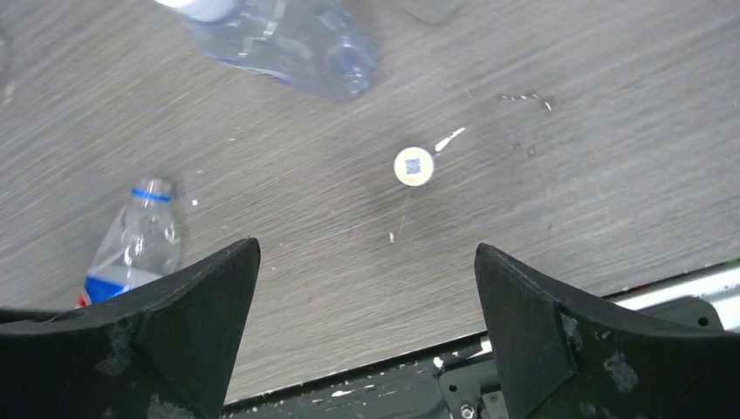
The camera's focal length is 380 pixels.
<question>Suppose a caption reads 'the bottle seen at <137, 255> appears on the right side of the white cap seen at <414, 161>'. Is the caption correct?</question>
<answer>no</answer>
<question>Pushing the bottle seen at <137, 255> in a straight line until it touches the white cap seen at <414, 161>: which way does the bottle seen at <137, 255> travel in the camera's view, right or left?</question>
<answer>right</answer>
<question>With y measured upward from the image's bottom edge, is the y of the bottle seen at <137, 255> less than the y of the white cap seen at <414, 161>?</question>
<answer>yes</answer>
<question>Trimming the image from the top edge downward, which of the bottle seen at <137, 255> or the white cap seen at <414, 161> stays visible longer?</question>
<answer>the bottle</answer>
